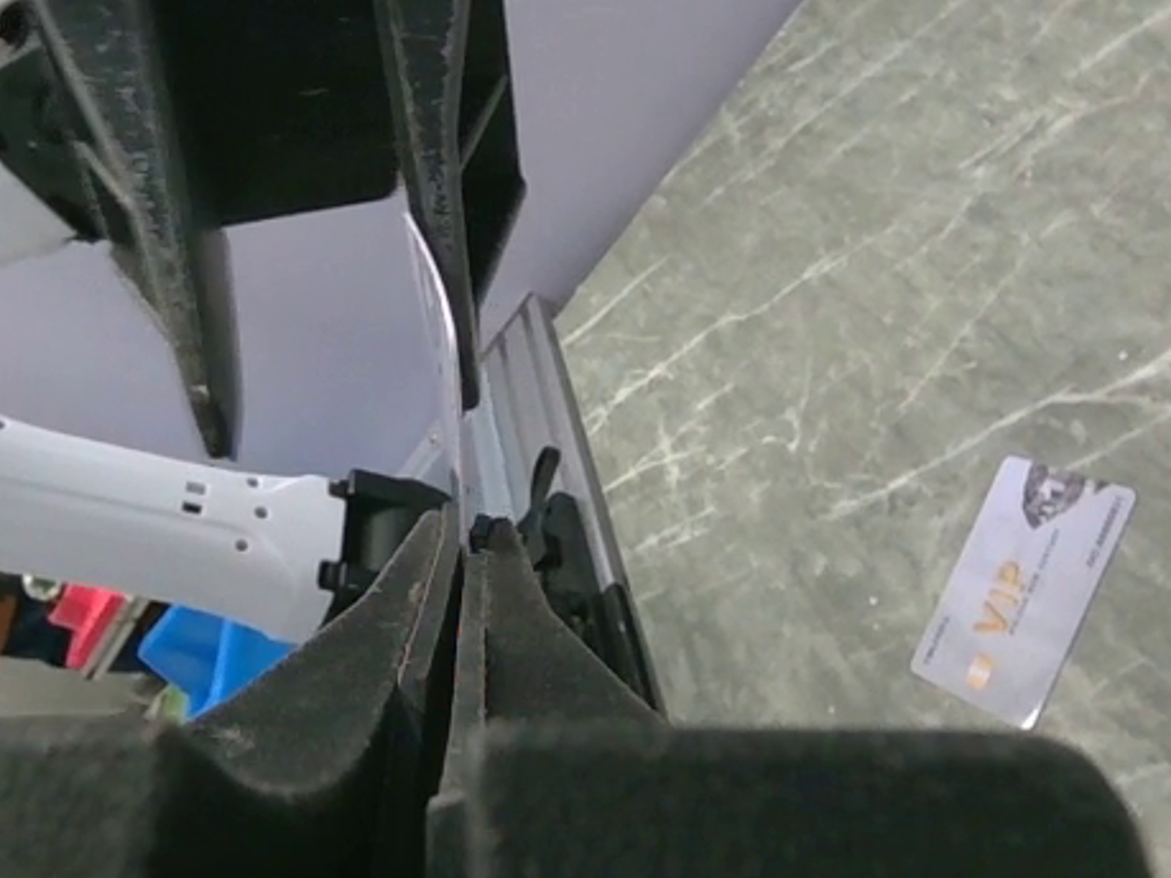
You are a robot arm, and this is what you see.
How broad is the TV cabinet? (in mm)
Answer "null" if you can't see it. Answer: null
